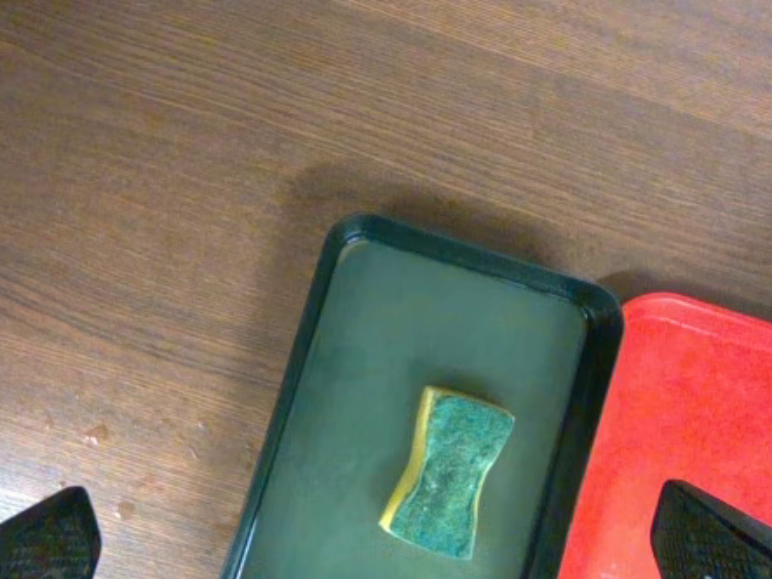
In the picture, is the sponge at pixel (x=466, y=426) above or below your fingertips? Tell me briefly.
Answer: In the picture, the sponge at pixel (x=466, y=426) is above the fingertips.
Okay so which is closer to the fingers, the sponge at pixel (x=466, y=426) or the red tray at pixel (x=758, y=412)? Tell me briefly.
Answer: Nearer: the sponge
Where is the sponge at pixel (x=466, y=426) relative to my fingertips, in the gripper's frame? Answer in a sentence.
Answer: The TCP reaches the sponge at pixel (x=466, y=426) after a tool-frame translation of 5.3 cm to the right, 14.0 cm down and 20.9 cm forward.
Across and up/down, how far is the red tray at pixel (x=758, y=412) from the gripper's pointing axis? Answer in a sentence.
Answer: Move 25.9 cm to the right and 15.6 cm down.
